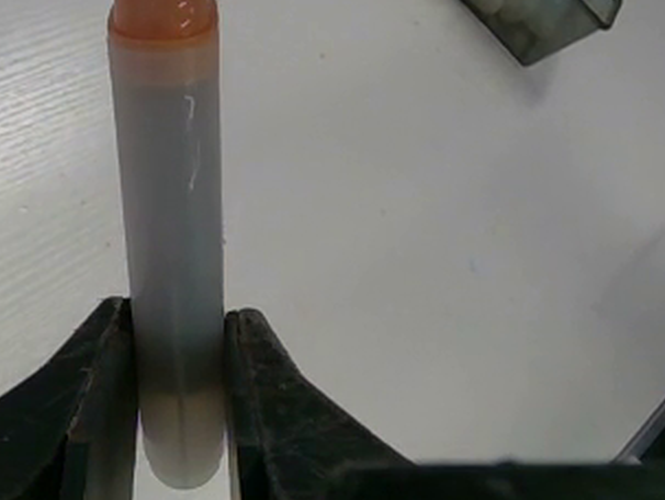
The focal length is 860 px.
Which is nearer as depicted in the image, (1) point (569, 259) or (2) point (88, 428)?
(2) point (88, 428)

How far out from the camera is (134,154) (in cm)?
10.9

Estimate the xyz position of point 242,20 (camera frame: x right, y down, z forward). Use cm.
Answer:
(-4.8, -12.1, 44.7)

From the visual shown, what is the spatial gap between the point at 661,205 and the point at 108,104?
406 millimetres

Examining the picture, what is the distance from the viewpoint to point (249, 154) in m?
0.428

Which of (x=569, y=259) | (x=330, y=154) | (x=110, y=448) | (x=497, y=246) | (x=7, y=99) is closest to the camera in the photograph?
(x=110, y=448)

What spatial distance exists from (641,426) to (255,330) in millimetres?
477

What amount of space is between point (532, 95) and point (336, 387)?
0.256m

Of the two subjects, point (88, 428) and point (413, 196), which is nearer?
point (88, 428)

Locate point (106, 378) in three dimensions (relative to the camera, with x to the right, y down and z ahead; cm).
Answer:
(-2.9, 1.6, 10.8)

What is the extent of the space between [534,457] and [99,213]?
27.4 centimetres

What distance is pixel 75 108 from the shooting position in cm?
37.7

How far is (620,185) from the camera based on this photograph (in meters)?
0.601

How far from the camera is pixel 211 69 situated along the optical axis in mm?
108

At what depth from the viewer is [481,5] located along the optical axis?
55.2 cm

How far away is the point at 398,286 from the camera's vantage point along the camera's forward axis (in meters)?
0.463

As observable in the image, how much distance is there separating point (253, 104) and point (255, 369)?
342 millimetres

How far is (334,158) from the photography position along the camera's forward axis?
1.507ft

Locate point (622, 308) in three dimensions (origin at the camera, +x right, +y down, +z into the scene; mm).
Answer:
(180, 36, 568)

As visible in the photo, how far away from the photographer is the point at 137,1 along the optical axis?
0.100 meters

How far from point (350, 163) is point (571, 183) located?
17.8 cm

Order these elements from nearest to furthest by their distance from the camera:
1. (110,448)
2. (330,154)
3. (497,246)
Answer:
(110,448) < (330,154) < (497,246)
